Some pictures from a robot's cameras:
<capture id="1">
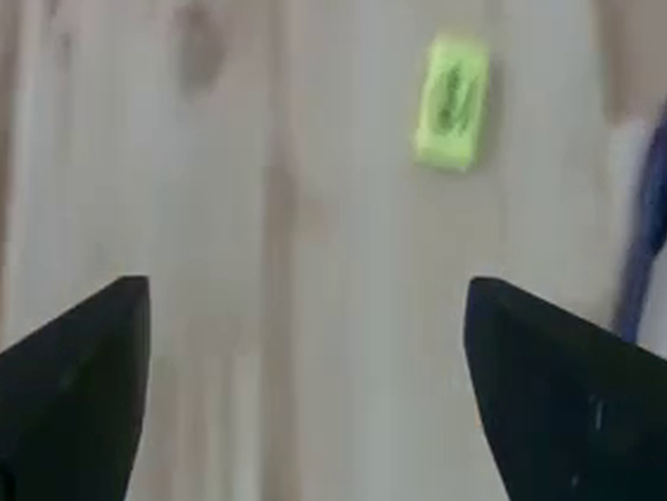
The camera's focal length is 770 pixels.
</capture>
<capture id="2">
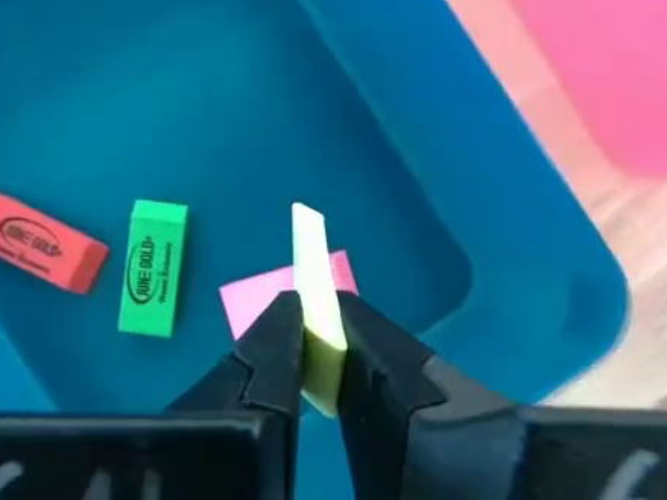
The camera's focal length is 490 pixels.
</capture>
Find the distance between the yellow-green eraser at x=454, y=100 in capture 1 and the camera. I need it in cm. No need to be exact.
The distance between the lens and the yellow-green eraser at x=454, y=100 in capture 1 is 29 centimeters.

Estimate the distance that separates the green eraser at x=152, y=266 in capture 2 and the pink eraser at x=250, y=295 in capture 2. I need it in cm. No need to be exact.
Going straight from the green eraser at x=152, y=266 in capture 2 to the pink eraser at x=250, y=295 in capture 2 covers 4 centimeters.

